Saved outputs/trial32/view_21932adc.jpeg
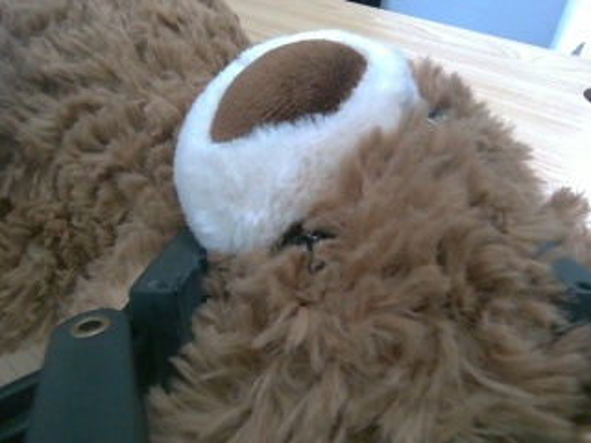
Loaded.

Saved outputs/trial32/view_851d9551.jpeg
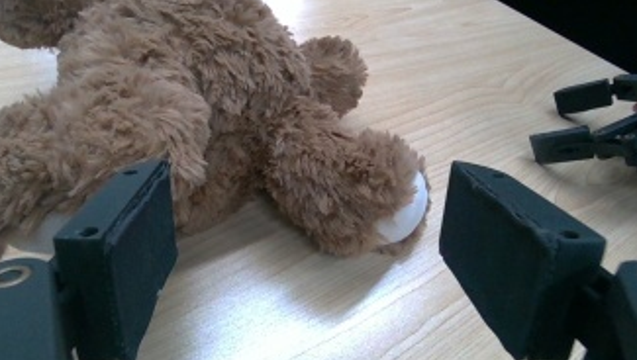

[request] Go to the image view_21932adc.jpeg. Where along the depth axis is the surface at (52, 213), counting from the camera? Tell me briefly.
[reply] Maybe 124 millimeters.
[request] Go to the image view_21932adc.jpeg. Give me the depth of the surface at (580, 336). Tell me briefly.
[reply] The surface at (580, 336) sits about 63 millimeters away.
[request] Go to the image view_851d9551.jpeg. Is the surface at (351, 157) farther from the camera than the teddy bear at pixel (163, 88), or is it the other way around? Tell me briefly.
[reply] Looks like the surface at (351, 157).
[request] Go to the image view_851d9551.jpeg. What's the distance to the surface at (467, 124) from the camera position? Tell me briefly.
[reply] Maybe 373 millimeters.
